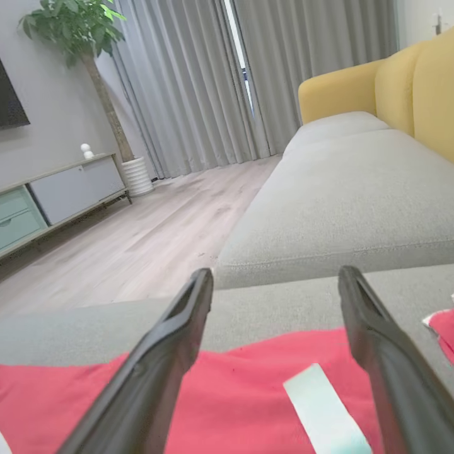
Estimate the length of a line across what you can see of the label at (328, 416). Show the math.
True span ≈ 2.6 cm
Endpoints: (305, 431), (344, 407)
Span in the image = √((344 - 305)² + (431 - 407)²) = 46 px
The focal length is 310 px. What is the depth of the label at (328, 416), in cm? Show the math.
Depth = focal length × true span / span in the image = 310 × 2.6 / 46 = 17.5 cm
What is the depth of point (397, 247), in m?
0.492
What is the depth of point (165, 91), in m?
3.487
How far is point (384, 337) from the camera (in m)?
0.078
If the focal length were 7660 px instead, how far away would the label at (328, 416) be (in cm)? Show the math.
Depth = focal length × true span / span in the image = 7660 × 2.6 / 46 = 433.0 cm
